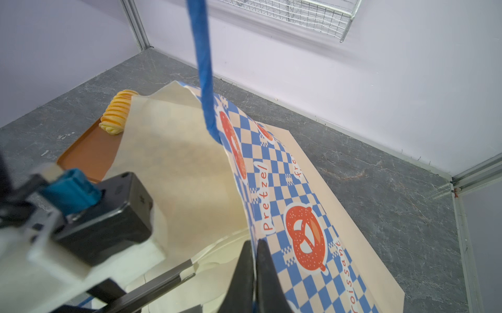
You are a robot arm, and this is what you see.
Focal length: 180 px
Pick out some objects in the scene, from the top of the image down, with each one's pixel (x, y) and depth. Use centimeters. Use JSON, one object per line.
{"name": "yellow bread roll", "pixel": [113, 120], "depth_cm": 44.7}
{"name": "orange tray", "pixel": [94, 152], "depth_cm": 43.6}

